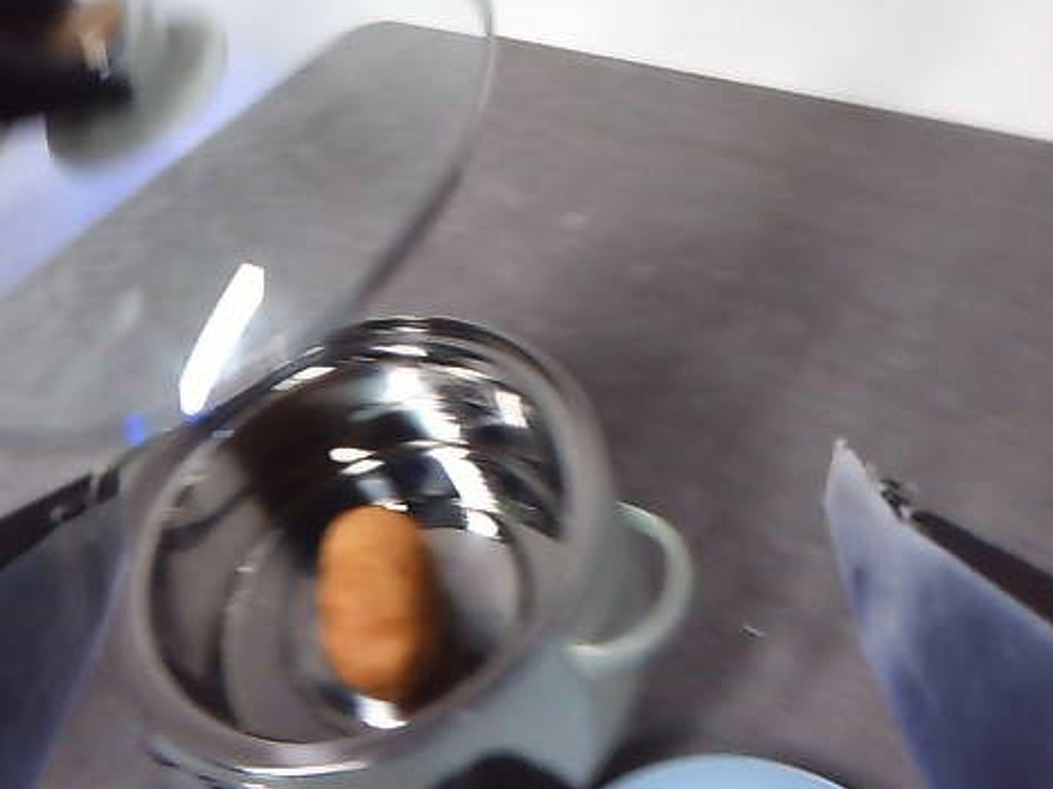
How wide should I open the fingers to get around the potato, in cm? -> 6 cm.
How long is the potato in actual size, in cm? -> 9 cm.
